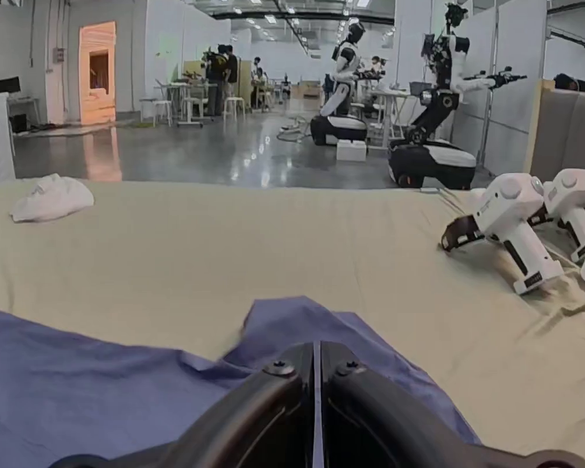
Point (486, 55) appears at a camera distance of 268.3 cm.
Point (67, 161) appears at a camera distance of 343.1 cm.
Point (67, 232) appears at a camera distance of 62.9 cm.
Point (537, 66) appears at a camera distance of 181.0 cm.
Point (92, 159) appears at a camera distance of 347.6 cm.
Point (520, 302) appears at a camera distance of 43.0 cm.
